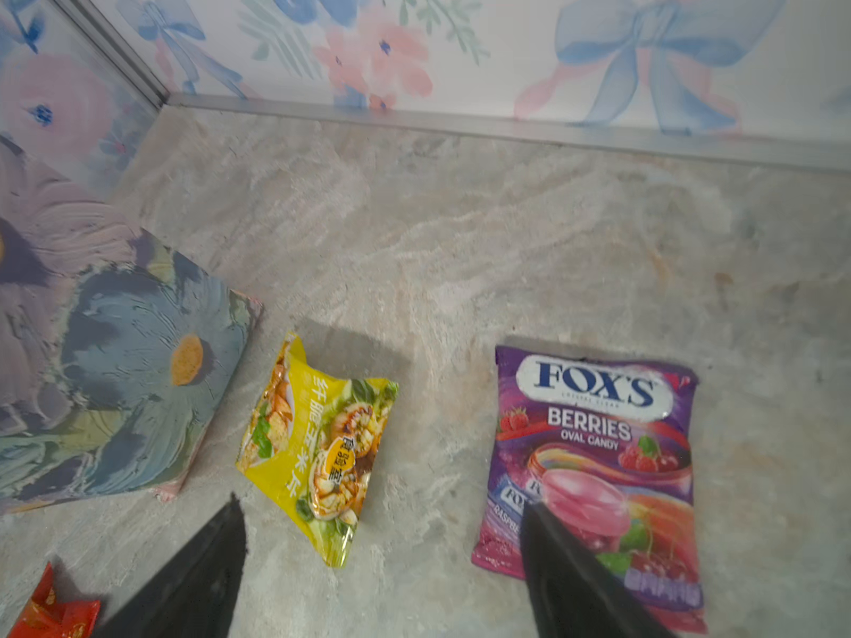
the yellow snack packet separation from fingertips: 198 millimetres
